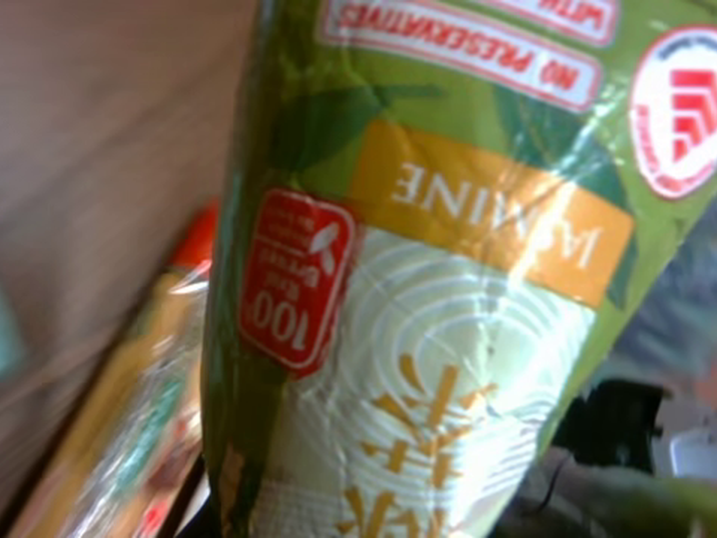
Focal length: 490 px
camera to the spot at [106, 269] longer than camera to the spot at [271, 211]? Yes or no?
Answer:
yes
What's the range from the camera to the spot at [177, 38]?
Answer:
approximately 32.1cm
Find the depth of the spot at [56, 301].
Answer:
approximately 26.9cm
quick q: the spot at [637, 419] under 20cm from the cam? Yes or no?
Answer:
no
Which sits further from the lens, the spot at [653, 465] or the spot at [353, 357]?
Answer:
the spot at [653, 465]
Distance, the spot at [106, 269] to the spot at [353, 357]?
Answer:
approximately 27.6cm
